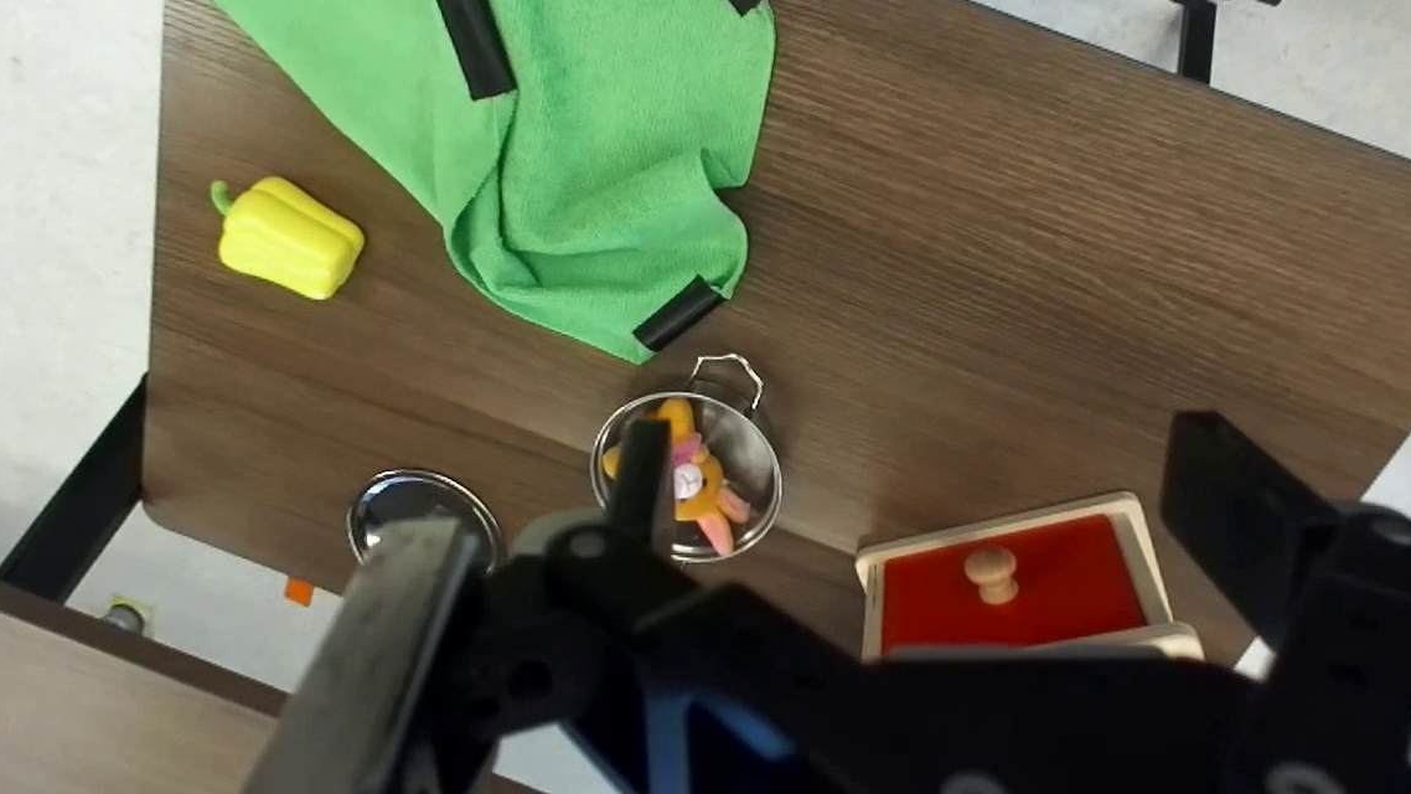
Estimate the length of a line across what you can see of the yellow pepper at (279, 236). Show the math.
Actual span: about 5.1 cm
Edges: (263, 279), (298, 186)
Span in the image = sqrt((298 - 263)^2 + (279 - 186)^2) = 99 px
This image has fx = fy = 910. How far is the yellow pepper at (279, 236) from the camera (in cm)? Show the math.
Distance from the camera = focal length * actual span / span in the image = 910 * 5.1 / 99 = 46.9 cm
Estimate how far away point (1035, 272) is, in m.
0.429
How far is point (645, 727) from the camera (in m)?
0.099
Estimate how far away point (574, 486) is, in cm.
52.0
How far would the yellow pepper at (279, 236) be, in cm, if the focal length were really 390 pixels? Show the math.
Distance from the camera = focal length * actual span / span in the image = 390 * 5.1 / 99 = 20.1 cm
